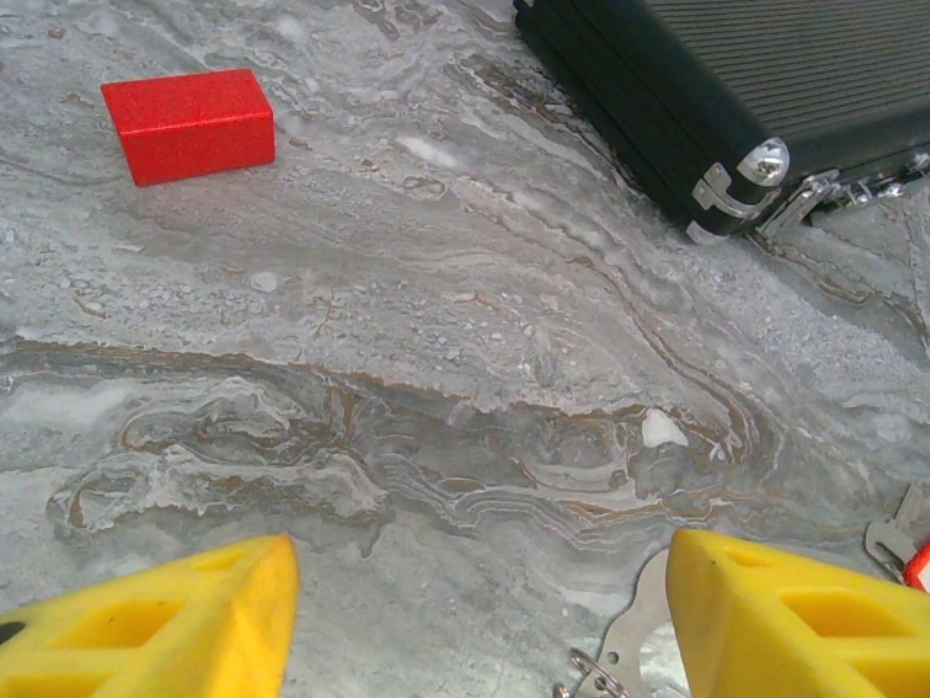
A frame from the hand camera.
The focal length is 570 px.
If this photo were mirrored side-to-side, on which side of centre would the red block at pixel x=198, y=124 be: left or right? right
Is the black case at pixel x=750, y=112 neither left of the centre nor in the exact middle of the photo? yes
